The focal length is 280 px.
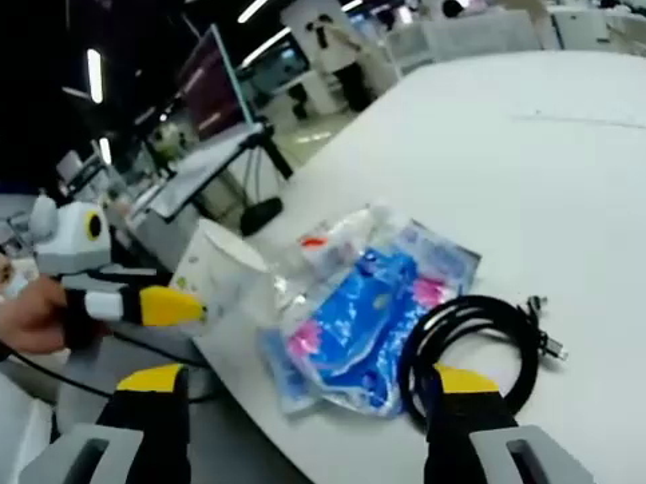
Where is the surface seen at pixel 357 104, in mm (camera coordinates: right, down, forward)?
(441, -1633, 3103)

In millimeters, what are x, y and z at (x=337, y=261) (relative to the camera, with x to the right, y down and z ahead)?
(16, 20, 300)

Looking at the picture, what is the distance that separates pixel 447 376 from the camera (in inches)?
3.39

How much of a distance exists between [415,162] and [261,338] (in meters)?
0.347

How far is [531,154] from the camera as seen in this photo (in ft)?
0.979

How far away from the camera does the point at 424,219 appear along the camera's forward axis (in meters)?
0.321

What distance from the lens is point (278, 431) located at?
206 mm

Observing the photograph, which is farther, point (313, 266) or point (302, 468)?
point (313, 266)

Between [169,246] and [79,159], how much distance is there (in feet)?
10.322

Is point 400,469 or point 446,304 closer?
point 400,469

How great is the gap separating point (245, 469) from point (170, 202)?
1.543ft

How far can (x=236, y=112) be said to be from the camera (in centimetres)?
51.7

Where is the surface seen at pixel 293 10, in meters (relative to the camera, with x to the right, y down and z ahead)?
(-0.341, -3.433, 3.145)

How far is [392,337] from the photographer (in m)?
0.213

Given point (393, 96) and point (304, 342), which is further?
point (393, 96)

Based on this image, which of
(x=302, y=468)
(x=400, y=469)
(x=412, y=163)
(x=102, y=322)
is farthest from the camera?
(x=412, y=163)

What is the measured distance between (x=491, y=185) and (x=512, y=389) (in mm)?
247

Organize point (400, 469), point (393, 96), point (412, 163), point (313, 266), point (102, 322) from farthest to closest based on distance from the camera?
point (393, 96)
point (412, 163)
point (313, 266)
point (102, 322)
point (400, 469)

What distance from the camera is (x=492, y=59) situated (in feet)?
2.251

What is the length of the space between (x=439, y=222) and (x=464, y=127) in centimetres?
25.5

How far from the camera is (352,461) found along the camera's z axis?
0.161 meters

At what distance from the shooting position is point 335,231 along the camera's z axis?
0.979 ft

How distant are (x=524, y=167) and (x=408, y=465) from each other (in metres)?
0.349
